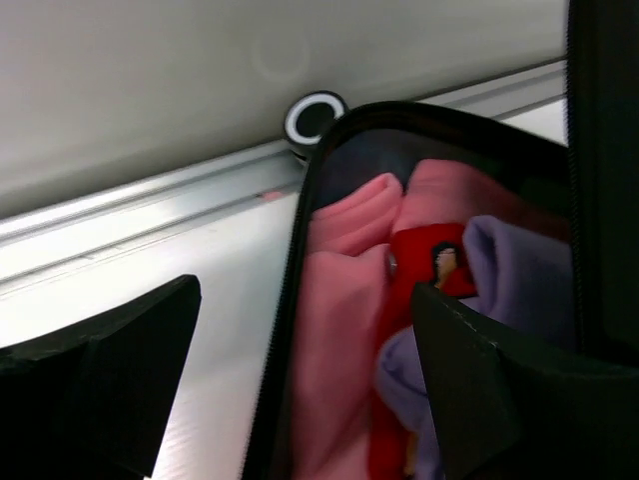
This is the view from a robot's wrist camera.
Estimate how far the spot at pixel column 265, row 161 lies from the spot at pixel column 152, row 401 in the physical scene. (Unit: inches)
About 9.0 inches.

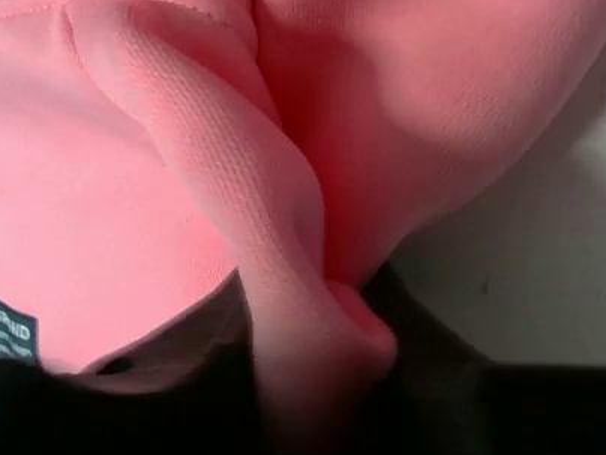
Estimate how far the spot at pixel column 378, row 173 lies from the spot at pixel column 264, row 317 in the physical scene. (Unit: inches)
About 1.3 inches.

